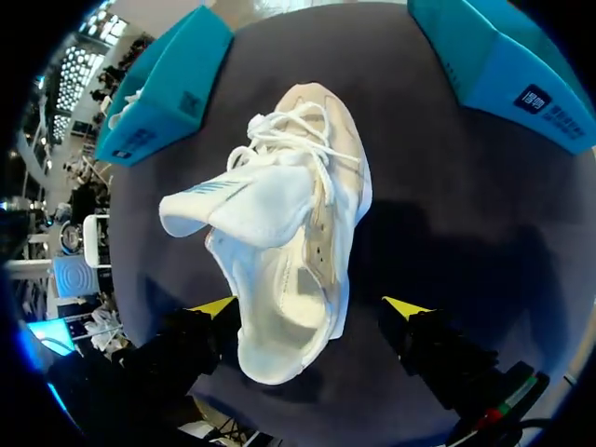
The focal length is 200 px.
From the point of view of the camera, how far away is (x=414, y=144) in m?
0.186

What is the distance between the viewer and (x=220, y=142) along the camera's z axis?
0.857 ft

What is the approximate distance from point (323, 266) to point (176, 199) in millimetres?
84

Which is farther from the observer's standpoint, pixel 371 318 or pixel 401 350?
pixel 371 318

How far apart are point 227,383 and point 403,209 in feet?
1.385

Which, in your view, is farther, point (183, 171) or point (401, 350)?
point (183, 171)

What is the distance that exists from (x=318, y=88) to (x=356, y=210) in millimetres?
125

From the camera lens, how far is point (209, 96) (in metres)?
0.274

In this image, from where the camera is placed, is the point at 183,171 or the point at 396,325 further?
the point at 183,171

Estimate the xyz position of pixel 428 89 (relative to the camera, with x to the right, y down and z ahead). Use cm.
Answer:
(15.6, -18.4, 17.5)

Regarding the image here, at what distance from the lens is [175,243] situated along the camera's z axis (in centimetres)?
29.2

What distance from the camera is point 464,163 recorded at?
169 millimetres

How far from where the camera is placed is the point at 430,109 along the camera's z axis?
0.177 meters

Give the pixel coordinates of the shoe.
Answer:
(288, 242)

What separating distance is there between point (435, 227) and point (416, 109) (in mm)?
146

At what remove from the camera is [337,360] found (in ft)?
0.695

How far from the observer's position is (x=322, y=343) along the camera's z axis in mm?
129

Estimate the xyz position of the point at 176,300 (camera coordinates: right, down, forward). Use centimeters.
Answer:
(-26.2, 13.9, 29.8)
